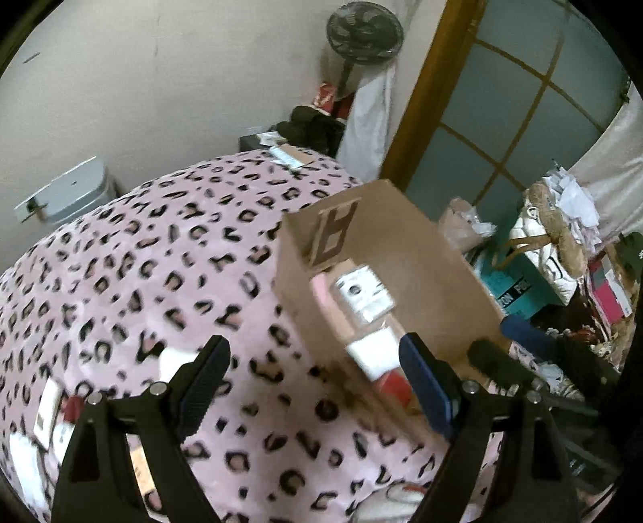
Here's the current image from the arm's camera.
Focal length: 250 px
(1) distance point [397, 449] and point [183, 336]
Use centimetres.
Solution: 31.2 cm
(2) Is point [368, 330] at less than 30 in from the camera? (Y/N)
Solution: Y
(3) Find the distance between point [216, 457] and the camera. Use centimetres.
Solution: 20.1 cm
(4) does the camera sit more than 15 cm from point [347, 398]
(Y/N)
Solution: Y
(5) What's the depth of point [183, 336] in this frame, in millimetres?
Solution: 274 mm
